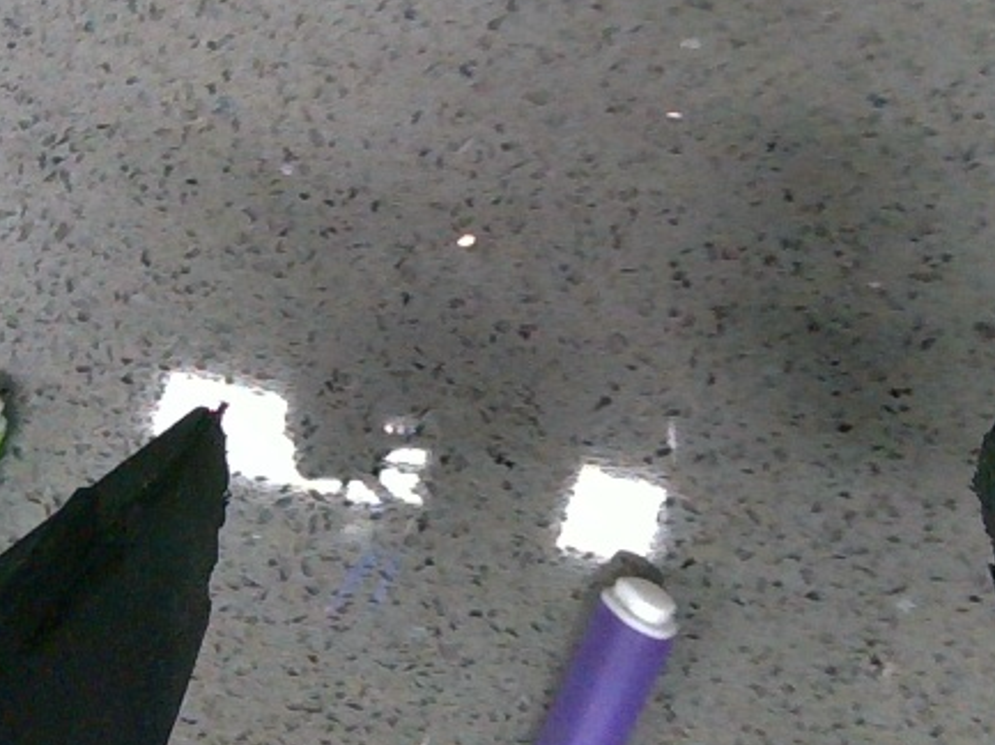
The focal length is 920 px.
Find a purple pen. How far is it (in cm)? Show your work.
Location: (610, 679)
Opposite edges: (567, 669), (643, 703)
Span in pixels = √((643 - 567)² + (703 - 669)²) = 83 px
Real span ≈ 1.5 cm
Depth = focal length × real span / span in pixels = 920 × 1.5 / 83 = 16.6 cm
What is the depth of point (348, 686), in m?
0.170
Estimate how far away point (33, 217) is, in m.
0.171
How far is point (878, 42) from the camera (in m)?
0.178
